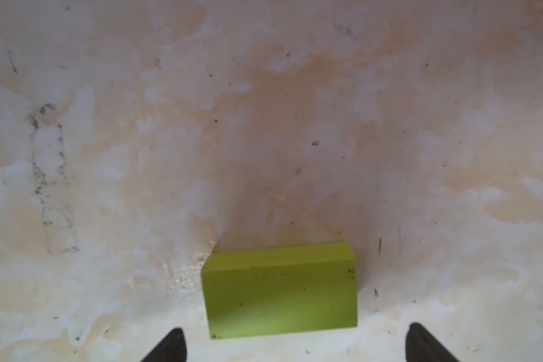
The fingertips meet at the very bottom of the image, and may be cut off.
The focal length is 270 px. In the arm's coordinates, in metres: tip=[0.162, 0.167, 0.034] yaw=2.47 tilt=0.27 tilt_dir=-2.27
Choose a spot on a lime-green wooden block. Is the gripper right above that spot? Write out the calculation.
Lime-green wooden block: pixel (287, 289)
Where the gripper would land: (292, 322)
Error right in the picture ≈ -0.002 m
Error up in the picture ≈ 0.014 m
Picture right, in the arm's axes = (cos(yaw), sin(yaw)) = (cos(2.47), sin(2.47)) = (-0.783, 0.622)
Picture up, in the arm's axes = (-sin(yaw), cos(yaw)) = (-0.622, -0.783)
Move = error right × picture right + error up × picture up = -0.002 × (-0.783, 0.622) + 0.014 × (-0.622, -0.783) = (-0.007, -0.012) m
Target = tip + move = (0.162, 0.167) + (-0.007, -0.012) = (0.155, 0.155) m
Distance to move = √((-0.007)² + (-0.012)²) = 0.014 m
Lined up (within 0.02 m)? 0.014 < 0.02, so yes
